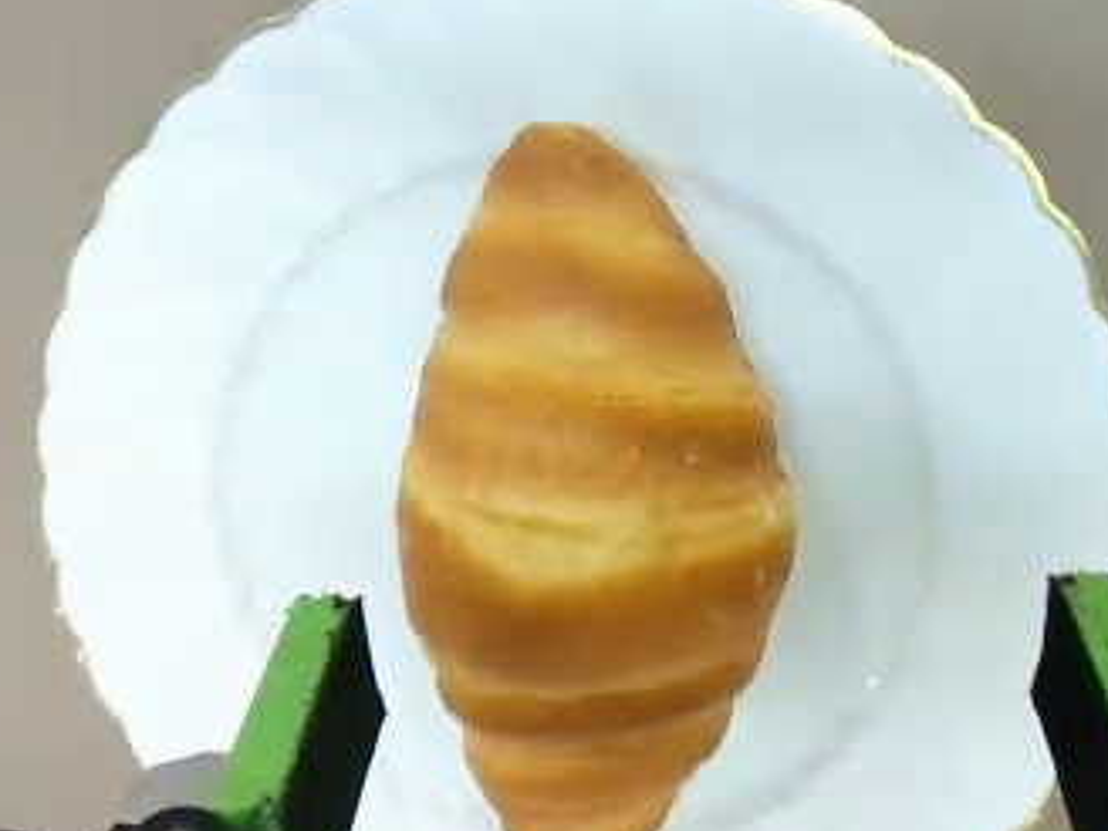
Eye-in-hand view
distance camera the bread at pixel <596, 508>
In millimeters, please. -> about 193 millimeters
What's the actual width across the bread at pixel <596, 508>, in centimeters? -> about 6.5 centimeters
